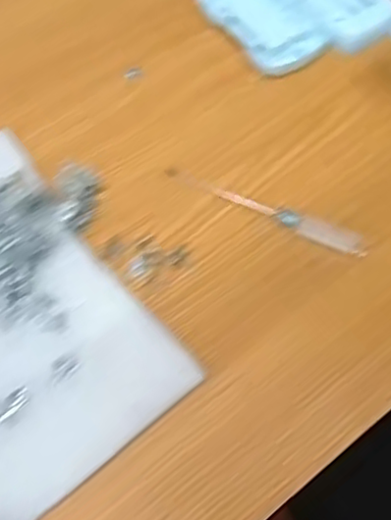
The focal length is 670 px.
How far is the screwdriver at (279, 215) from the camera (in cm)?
37.3
